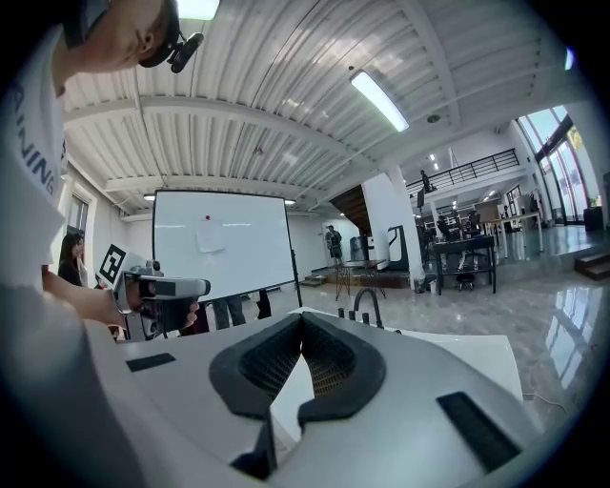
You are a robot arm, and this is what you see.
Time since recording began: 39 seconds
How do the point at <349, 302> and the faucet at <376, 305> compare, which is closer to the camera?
faucet at <376, 305>
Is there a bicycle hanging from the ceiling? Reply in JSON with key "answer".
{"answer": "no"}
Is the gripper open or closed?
Closed, or nearly so
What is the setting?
A large, bright indoor workspace
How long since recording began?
39 seconds
